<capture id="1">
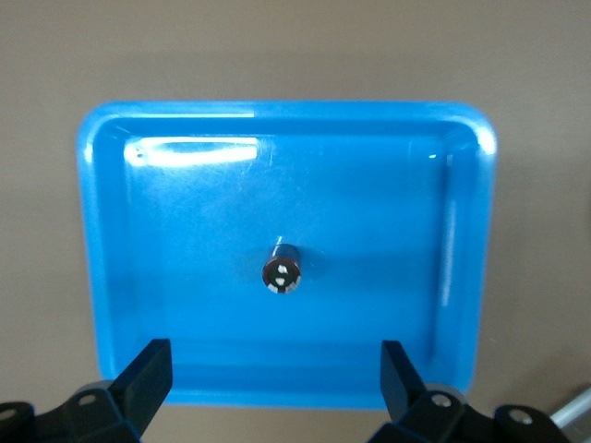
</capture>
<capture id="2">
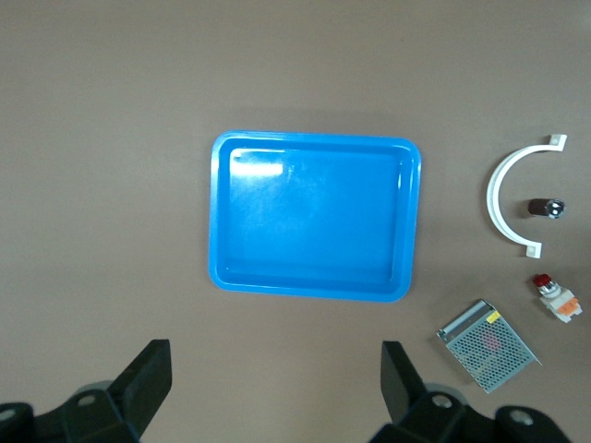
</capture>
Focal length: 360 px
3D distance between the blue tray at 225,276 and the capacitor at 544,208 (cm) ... 51.7
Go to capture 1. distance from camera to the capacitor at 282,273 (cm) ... 28.5
